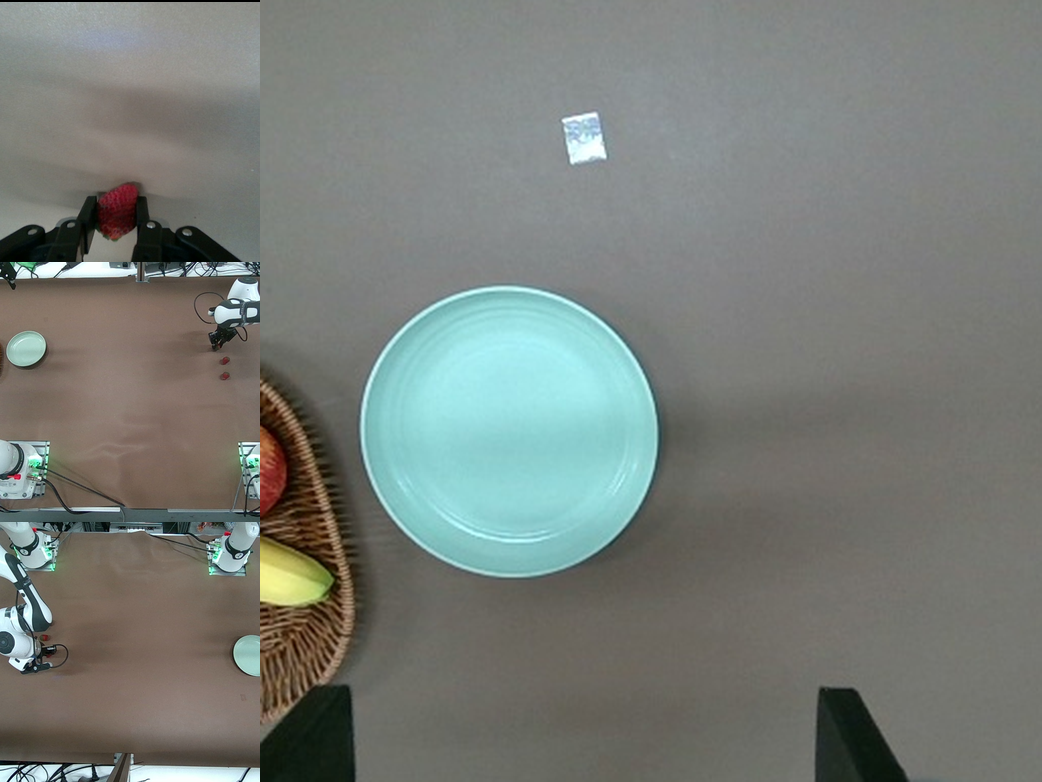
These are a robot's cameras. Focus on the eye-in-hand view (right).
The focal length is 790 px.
Figure out whether the round mint-green plate seen at (511, 430) lies left or right of the hand. Tell me briefly.
My answer: left.
On the wrist camera, does the arm need to shift up or down to be pointed dead at the round mint-green plate seen at (511, 430)? Tell me briefly.
Up.
